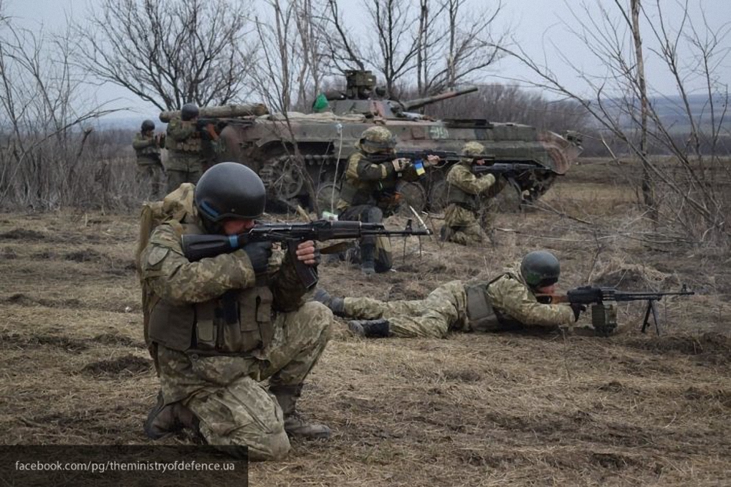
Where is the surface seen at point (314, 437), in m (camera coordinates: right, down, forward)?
(-0.23, 0.87, 4.47)

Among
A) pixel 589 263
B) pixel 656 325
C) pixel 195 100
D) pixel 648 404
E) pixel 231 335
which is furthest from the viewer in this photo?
pixel 195 100

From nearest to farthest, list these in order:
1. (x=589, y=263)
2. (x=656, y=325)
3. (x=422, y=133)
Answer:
(x=656, y=325), (x=589, y=263), (x=422, y=133)

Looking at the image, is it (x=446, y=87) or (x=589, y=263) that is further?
(x=446, y=87)

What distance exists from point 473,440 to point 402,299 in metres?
4.06

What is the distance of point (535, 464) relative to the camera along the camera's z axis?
13.7 ft

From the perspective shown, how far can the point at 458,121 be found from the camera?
642 inches

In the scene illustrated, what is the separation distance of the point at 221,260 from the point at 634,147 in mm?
5235

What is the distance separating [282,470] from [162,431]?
0.66 metres

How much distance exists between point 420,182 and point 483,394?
10.8 m

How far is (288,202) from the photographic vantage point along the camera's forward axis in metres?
15.5

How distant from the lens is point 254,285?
4.29m

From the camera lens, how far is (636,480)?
4.03 metres

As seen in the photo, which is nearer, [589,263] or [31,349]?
[31,349]

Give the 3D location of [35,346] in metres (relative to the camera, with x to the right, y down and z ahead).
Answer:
(-2.04, 0.63, 6.14)

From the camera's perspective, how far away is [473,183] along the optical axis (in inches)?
462

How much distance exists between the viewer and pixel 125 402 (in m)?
4.99

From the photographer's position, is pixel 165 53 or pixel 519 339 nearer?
pixel 519 339

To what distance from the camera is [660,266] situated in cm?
984

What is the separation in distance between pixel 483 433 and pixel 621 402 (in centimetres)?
106

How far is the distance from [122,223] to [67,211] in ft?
4.96

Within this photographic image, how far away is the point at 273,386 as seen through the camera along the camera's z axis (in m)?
4.56

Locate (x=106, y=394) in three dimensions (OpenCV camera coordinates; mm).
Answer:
(-1339, 782, 5129)
